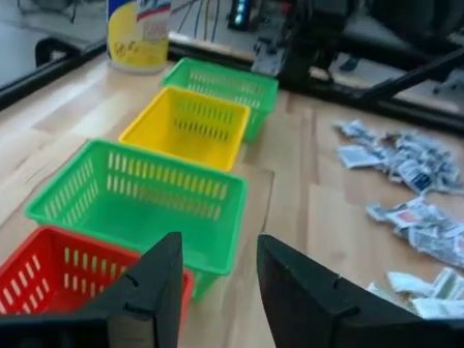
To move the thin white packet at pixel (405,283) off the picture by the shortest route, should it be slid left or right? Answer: Right.
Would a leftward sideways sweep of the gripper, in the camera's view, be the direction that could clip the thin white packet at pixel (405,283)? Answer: No.
